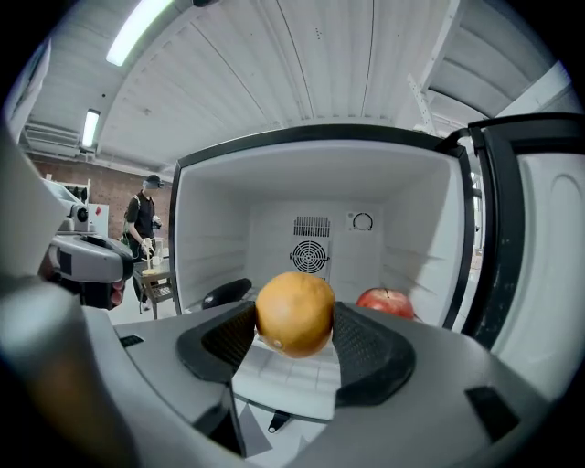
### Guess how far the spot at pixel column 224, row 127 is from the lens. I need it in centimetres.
194.9 centimetres

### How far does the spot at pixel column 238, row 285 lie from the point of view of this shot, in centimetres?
24.9 centimetres

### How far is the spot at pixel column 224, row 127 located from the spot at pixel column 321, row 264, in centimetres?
285.2 centimetres

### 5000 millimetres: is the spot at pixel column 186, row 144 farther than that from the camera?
nope

